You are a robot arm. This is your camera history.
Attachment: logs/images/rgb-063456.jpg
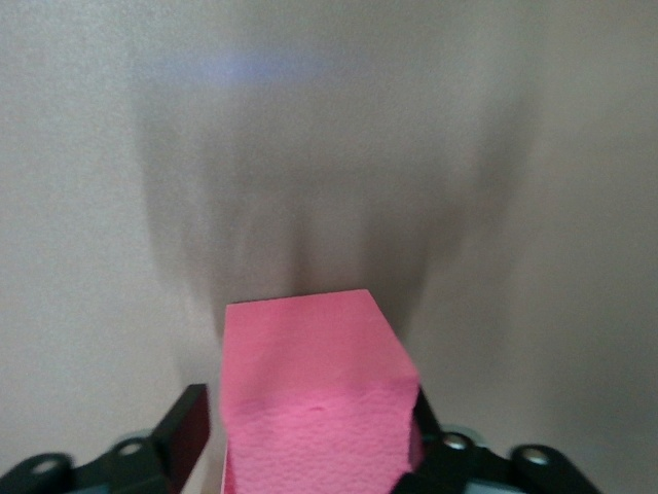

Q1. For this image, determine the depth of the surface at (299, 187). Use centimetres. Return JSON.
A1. {"answer_cm": 15.9}

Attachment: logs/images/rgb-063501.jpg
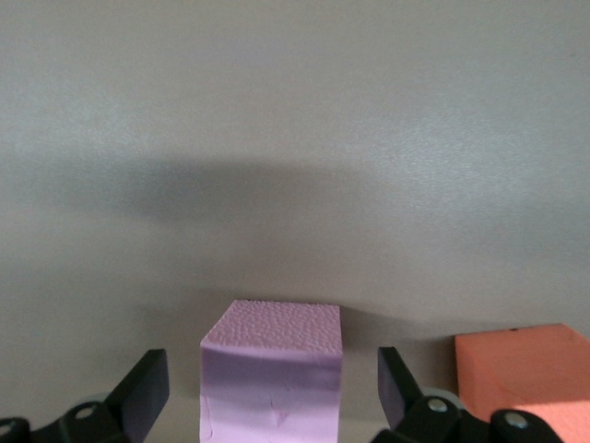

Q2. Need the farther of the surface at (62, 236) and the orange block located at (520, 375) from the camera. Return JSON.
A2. {"answer": "surface at (62, 236)"}

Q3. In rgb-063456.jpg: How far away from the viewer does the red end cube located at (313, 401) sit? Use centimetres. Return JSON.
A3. {"answer_cm": 11.6}

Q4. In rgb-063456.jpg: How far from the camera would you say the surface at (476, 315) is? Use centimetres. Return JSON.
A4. {"answer_cm": 19.6}

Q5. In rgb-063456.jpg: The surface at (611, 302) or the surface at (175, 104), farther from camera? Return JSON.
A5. {"answer": "surface at (611, 302)"}

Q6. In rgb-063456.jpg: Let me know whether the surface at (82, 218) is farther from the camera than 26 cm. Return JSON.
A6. {"answer": false}

